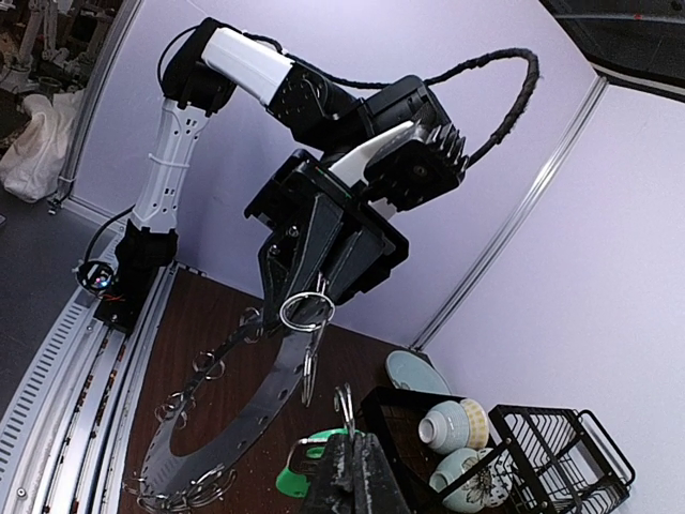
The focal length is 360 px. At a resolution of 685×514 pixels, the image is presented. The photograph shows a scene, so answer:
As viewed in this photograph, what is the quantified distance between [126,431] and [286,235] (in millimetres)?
370

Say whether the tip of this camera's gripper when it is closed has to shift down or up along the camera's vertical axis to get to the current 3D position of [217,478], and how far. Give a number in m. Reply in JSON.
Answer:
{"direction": "down", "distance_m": 0.018}

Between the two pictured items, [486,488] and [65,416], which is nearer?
[65,416]

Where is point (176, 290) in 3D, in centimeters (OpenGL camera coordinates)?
(-32.9, -7.0, -64.3)

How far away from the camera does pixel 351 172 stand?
0.734ft

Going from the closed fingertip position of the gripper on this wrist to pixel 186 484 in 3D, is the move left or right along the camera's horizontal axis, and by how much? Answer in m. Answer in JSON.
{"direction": "left", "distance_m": 0.060}

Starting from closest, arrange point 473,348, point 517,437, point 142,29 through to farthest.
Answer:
point 517,437, point 142,29, point 473,348

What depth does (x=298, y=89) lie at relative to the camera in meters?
0.299

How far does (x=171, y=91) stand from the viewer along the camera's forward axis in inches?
15.99

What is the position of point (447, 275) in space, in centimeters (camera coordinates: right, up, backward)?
(27.4, -5.9, -96.1)

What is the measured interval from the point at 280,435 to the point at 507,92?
84.8cm

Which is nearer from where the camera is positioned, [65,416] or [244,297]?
[65,416]

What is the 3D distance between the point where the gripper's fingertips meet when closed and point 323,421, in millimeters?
541

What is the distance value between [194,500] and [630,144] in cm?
97.0

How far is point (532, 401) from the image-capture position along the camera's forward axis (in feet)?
2.167

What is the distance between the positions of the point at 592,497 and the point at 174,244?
0.805 m

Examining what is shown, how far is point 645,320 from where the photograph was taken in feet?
1.676

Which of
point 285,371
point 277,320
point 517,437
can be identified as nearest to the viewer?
point 285,371

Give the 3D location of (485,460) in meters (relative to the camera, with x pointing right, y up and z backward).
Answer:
(0.173, -0.259, -0.381)

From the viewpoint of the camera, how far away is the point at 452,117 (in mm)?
747

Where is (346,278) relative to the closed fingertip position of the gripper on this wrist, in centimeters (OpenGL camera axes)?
(-0.2, 4.1, -10.2)

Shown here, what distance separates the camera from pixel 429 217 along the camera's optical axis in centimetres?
86.2

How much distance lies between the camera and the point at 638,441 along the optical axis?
16.86 inches

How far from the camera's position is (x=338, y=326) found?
0.871m

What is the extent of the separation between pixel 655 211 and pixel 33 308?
1126 millimetres

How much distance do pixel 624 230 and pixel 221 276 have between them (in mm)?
908

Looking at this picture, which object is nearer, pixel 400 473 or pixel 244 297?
pixel 400 473
